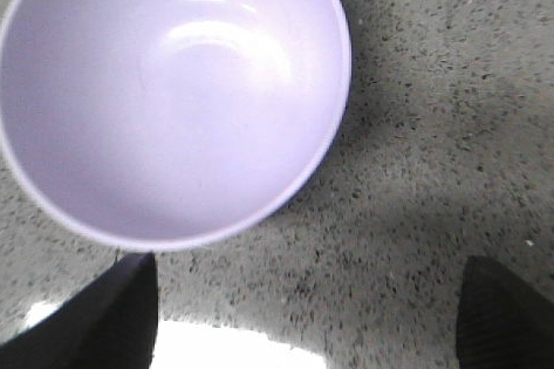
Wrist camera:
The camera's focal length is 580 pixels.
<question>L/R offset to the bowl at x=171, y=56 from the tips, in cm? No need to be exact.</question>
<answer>6 to the left</answer>
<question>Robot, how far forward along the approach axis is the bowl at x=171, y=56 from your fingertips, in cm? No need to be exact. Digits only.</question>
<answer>17</answer>
